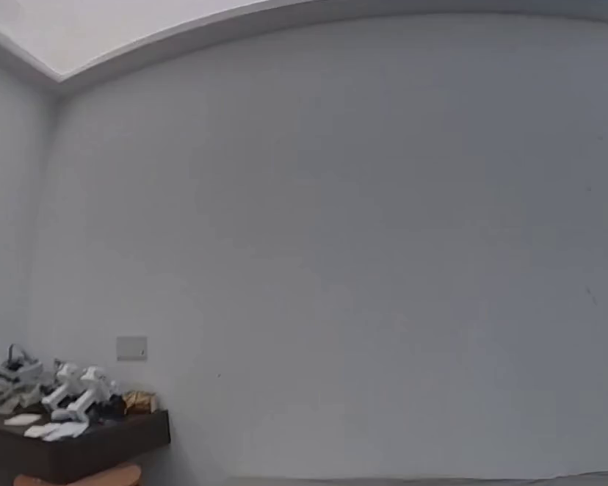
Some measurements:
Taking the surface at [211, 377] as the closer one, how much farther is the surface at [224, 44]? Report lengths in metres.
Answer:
0.33
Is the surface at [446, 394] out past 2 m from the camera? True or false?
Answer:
False
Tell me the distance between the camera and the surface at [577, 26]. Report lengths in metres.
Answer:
1.39
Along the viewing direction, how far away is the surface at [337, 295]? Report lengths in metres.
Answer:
1.45
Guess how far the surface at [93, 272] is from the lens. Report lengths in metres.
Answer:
1.84
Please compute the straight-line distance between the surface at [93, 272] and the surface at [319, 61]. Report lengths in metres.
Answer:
1.35
